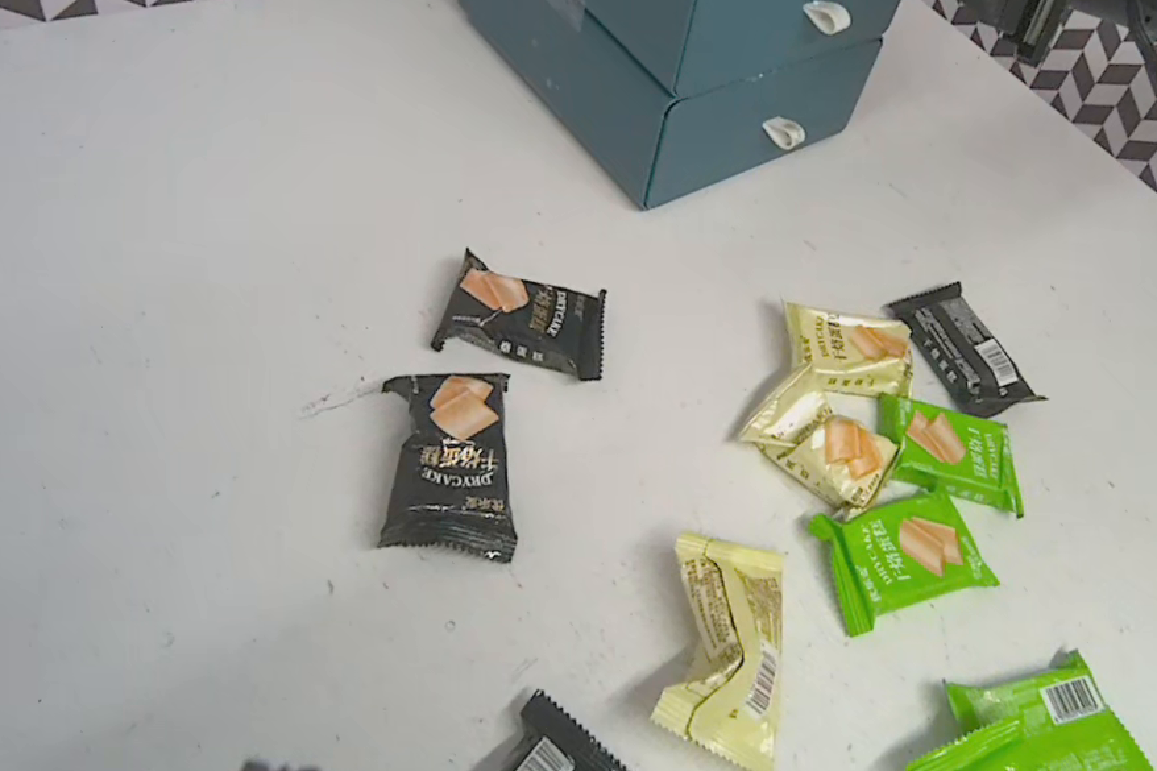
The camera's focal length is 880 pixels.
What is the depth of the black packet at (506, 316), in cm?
42.9
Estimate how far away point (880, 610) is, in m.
0.392
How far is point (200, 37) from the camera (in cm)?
52.2
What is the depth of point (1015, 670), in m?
0.402
